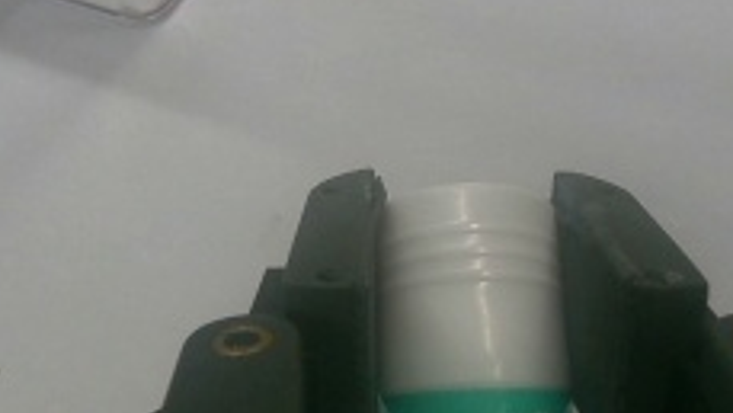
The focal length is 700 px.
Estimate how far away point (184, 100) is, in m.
0.17
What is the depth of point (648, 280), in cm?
7.6
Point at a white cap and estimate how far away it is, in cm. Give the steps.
Position in the image: (468, 292)
Endpoints: (466, 183), (474, 385)
Span in the image = sqrt((474 - 466)**2 + (385 - 183)**2) = 202 px
Physical span ~ 2.8 cm
Distance from the camera = focal length * physical span / span in the image = 700 * 2.8 / 202 = 9.7 cm
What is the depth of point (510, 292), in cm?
9.2
